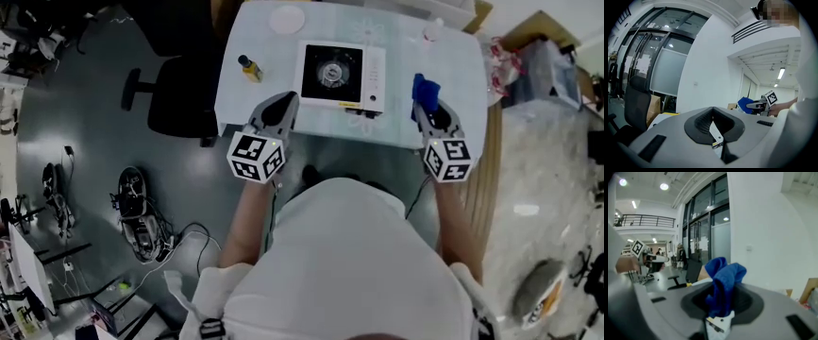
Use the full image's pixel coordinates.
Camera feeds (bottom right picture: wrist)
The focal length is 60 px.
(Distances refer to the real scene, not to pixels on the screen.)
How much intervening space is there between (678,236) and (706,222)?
100.23 inches

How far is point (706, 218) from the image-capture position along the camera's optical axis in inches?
81.47

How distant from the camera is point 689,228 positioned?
302.7 cm

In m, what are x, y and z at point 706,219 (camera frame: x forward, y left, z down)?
(2.096, 0.291, -1.450)

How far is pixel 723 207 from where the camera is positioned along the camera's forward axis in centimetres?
150.8

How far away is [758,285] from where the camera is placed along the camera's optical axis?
0.866m

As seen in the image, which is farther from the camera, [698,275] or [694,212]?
[694,212]

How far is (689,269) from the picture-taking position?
123.0 centimetres

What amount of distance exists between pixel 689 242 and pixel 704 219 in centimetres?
154.8

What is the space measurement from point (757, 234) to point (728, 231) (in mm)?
891

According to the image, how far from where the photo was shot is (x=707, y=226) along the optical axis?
2.097 metres

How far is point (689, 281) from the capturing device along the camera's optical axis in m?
1.118

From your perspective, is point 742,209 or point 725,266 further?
point 742,209

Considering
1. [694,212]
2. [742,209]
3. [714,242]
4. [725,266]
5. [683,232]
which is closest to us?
[725,266]

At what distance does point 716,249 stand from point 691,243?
169.8cm

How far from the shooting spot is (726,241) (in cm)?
164.4

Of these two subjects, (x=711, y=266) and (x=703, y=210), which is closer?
(x=711, y=266)

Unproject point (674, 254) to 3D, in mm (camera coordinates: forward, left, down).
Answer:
(3770, 2642, -71)

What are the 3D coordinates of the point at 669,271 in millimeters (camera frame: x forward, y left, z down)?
(3009, 2522, 907)

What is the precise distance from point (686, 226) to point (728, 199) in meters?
3.019

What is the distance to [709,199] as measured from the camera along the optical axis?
79.05 inches

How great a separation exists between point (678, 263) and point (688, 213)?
126.84 inches

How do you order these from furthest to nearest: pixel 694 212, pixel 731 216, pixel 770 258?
1. pixel 694 212
2. pixel 731 216
3. pixel 770 258
